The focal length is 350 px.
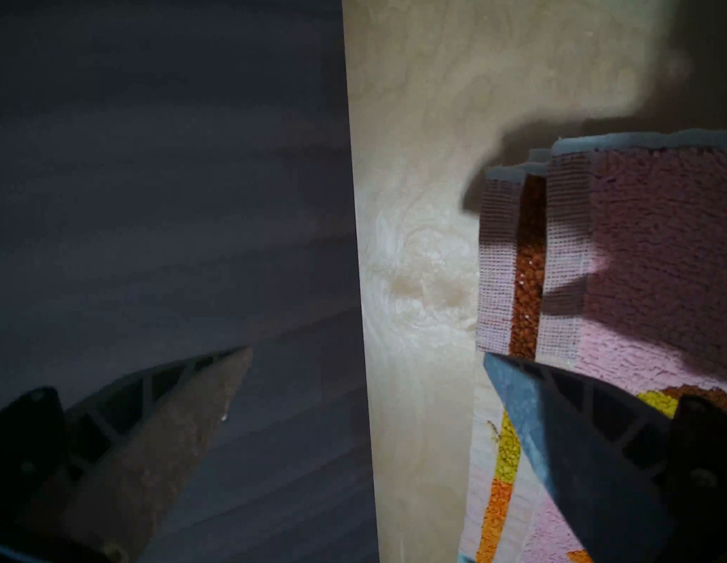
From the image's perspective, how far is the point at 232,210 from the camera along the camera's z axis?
719mm

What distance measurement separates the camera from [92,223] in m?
0.57

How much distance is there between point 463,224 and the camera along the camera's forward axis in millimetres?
199

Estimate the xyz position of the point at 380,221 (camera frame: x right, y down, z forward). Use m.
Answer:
(0.013, -0.045, 0.259)

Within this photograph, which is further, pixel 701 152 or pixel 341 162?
pixel 341 162

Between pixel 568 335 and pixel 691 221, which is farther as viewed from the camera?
pixel 568 335

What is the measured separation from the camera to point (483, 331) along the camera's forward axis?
16.8 cm

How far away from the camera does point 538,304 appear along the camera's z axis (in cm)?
14.6

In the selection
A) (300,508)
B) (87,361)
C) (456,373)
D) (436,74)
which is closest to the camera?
(436,74)

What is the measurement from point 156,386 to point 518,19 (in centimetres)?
20.1

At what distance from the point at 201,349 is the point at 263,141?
0.48 m

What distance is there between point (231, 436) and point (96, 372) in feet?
1.18

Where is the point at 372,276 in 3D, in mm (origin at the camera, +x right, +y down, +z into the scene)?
(7, -3, 286)

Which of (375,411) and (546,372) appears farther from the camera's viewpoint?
(375,411)

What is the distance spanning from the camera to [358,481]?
116.5 centimetres

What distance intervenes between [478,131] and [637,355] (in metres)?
0.13

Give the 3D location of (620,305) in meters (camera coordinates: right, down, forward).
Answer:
(0.095, 0.010, 0.118)

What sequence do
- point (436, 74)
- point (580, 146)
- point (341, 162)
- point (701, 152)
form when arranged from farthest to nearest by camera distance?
point (341, 162) > point (436, 74) > point (580, 146) > point (701, 152)

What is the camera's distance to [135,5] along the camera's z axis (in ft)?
1.64

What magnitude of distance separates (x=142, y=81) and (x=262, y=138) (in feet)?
0.83

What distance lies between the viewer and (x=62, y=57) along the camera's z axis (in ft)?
1.51

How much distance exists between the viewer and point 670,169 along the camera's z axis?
89 mm

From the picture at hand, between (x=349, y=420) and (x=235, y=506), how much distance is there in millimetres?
403
